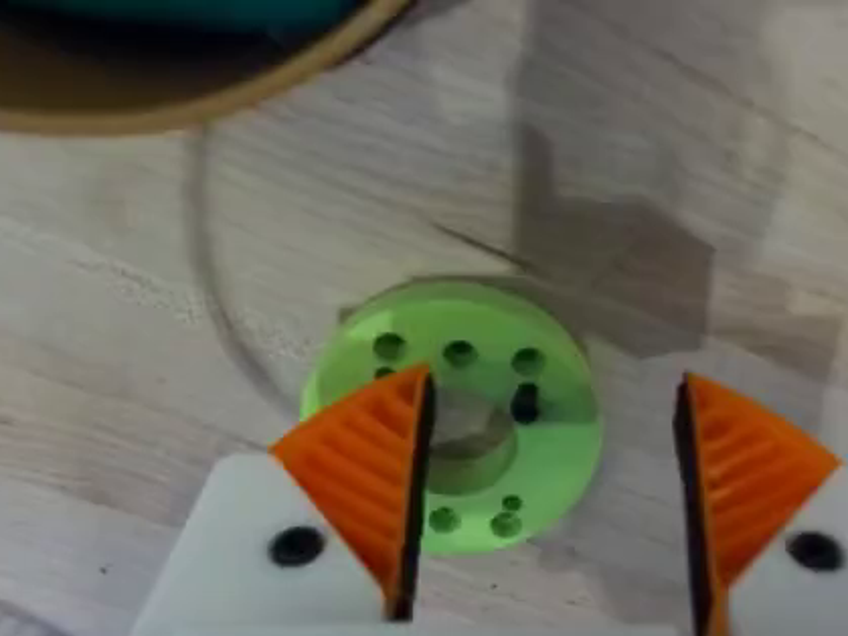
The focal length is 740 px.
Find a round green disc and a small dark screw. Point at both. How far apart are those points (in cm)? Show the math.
Round green disc: pixel (511, 464), depth ≈ 22.1 cm
Small dark screw: pixel (816, 549), depth ≈ 12.0 cm
Offset in the image plane ≈ 5.3 cm
Depth offset = 22.1 − 12.0 = 10.1 cm
Straight-line distance = √(offset in the image plane² + depth offset²) = √(5.3² + 10.1²) = 11.4 cm
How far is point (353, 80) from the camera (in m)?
0.191
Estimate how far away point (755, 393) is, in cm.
23.4
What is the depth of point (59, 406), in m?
0.232
